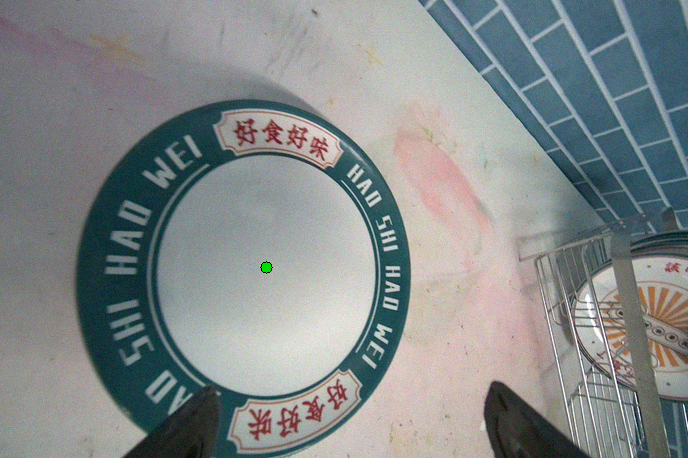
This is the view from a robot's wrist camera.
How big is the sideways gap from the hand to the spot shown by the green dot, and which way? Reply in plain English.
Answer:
Compared with the fingertips, the spot shown by the green dot sits off to the side by 0.052 meters to the left.
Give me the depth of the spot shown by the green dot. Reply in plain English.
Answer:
The range from the camera to the spot shown by the green dot is 0.176 meters.
